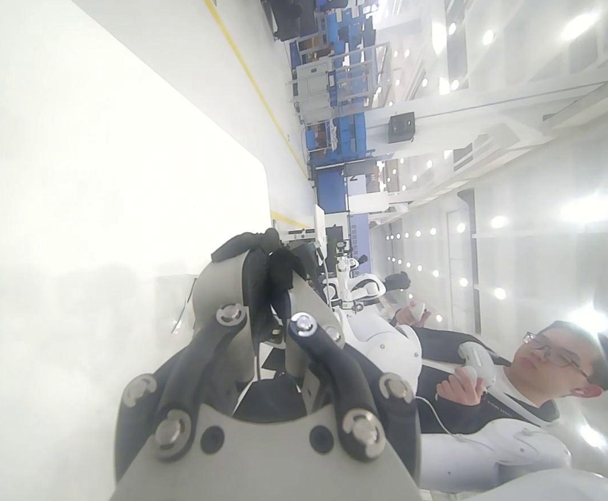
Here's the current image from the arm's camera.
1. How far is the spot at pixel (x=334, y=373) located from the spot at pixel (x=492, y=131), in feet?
Around 23.3ft
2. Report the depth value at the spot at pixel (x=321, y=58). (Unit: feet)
Around 16.7ft
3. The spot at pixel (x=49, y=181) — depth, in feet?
Around 0.7ft
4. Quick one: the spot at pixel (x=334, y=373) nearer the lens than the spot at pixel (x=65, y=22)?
Yes
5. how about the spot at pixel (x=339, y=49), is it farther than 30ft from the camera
No
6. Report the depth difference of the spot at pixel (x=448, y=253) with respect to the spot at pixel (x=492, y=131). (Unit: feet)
Around 2.9ft
